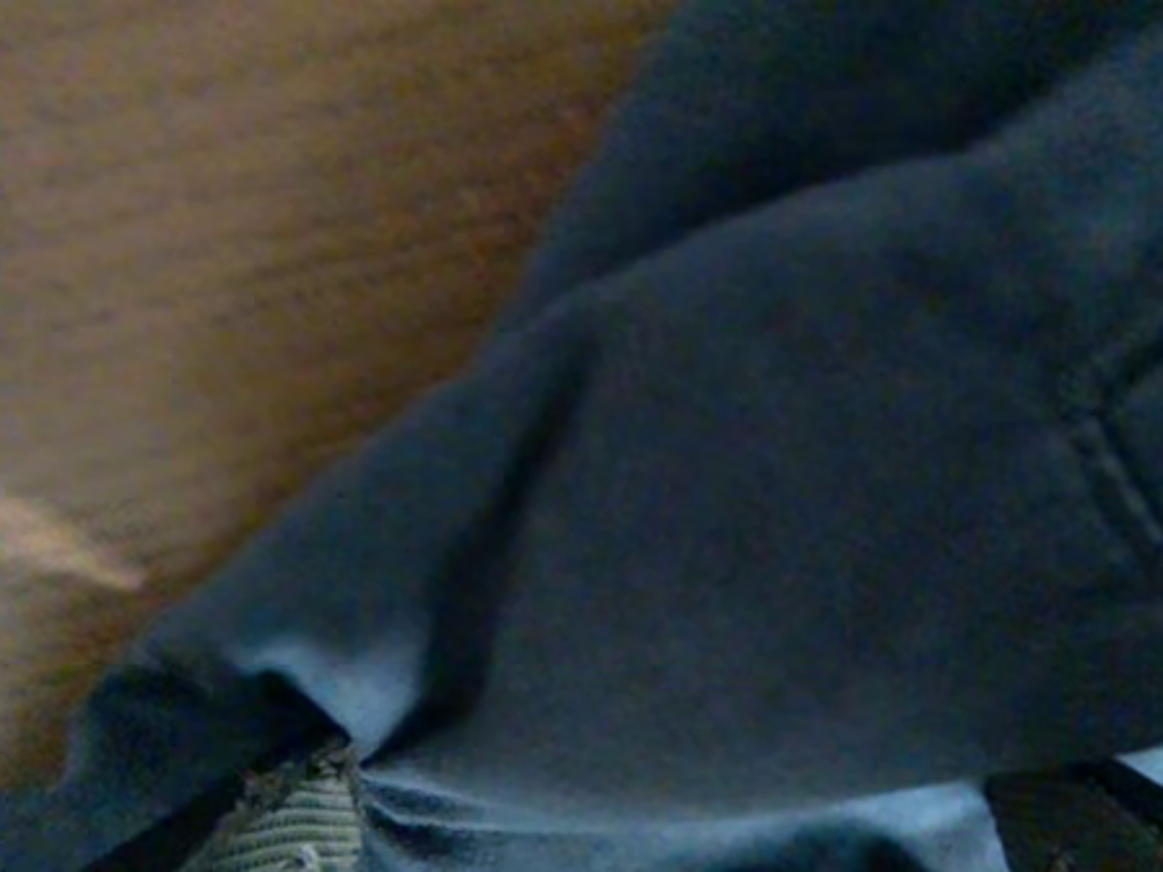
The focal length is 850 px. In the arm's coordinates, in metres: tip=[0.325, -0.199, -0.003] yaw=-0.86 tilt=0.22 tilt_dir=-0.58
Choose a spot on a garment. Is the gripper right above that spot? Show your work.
Garment: at (943, 471)
Spot straight below the gripper: (668, 766)
Offset right in the picture ≈ 0.029 m
Offset up in the picture ≈ 0.035 m
Picture right, in the arm's axes = (cos(yaw), sin(yaw)) = (cos(-0.86), sin(-0.86)) = (0.652, -0.758)
Picture up, in the arm's axes = (-sin(yaw), cos(yaw)) = (0.758, 0.652)
Move = offset right × picture right + offset up × picture up = 0.029 × (0.652, -0.758) + 0.035 × (0.758, 0.652) = (0.045, 0.001) m
Goal = tip + move = (0.325, -0.199) + (0.045, 0.001) = (0.370, -0.198) m
Length of the move = √(0.045² + 0.001²) = 0.045 m
Lined up (within 0.02 m)? 0.045 ≥ 0.02, so no
